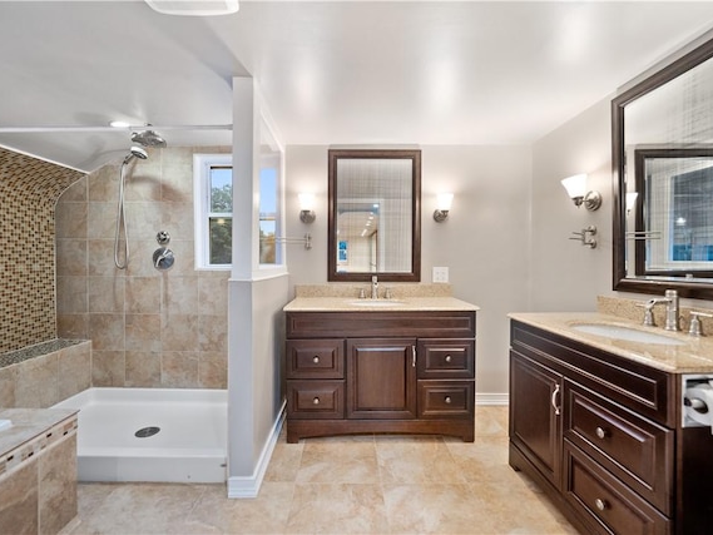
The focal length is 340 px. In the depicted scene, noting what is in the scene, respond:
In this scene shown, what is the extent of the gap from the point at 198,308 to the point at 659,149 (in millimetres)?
3228

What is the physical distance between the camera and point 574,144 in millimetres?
2384

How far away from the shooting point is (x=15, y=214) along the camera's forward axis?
2548 millimetres

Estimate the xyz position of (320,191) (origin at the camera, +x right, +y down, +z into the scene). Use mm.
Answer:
(-308, -636, 2844)

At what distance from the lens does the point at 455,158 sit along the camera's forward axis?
9.54 ft

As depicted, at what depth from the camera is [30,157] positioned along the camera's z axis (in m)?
2.50

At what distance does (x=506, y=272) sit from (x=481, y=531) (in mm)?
1937

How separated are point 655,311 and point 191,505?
8.17 feet

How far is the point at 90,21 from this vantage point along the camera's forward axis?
1.36m

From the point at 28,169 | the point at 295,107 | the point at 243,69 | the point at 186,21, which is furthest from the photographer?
the point at 28,169

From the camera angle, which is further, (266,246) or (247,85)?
(266,246)

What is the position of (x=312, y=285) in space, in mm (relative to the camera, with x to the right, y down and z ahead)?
(-370, 147, 2831)

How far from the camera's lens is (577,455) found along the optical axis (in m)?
1.48

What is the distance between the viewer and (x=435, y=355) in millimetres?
2298

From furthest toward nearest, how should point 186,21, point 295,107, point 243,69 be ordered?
point 295,107, point 243,69, point 186,21

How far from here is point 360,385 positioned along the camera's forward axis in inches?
89.3

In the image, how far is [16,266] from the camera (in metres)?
2.53

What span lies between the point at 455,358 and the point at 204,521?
1653 mm

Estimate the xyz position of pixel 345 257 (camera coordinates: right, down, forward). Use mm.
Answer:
(-100, -83, 2852)

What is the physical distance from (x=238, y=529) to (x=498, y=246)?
2.61m

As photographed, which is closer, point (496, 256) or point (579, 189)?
point (579, 189)

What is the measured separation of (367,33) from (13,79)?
1.94 meters

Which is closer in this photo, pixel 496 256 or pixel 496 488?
pixel 496 488
